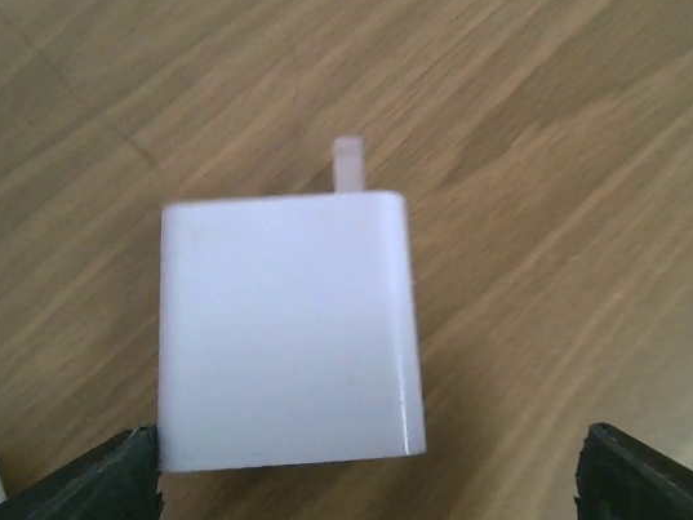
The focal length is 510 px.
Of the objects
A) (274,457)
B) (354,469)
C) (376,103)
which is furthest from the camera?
(376,103)

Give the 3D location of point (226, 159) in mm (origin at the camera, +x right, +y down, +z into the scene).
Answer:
(-31, -26, 132)

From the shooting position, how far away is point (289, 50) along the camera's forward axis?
0.457ft

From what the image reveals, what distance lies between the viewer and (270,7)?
143 mm

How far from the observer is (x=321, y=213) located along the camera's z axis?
0.098 m

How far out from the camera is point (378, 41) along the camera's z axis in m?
0.139

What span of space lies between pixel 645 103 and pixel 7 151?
16.9 centimetres

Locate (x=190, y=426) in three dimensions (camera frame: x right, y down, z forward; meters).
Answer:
(-0.028, 0.029, 0.089)

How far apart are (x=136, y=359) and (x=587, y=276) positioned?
111 millimetres

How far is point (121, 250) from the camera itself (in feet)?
0.416

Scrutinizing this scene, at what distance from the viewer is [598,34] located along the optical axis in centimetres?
13.8

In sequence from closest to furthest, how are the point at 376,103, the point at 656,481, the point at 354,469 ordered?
the point at 656,481 → the point at 354,469 → the point at 376,103

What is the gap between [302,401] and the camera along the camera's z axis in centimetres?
9.0

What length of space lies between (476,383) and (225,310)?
2.40 inches

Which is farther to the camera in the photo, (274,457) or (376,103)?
(376,103)

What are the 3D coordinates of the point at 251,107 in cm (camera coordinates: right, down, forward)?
(-2.5, -4.0, 13.5)

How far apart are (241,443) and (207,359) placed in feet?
0.053

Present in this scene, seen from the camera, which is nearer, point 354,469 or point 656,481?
point 656,481

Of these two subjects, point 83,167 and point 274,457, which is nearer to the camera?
point 274,457

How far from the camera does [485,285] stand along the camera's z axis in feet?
0.401

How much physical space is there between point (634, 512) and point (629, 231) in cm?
7.5

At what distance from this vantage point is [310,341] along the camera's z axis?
9.2cm

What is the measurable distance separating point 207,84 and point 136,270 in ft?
0.173
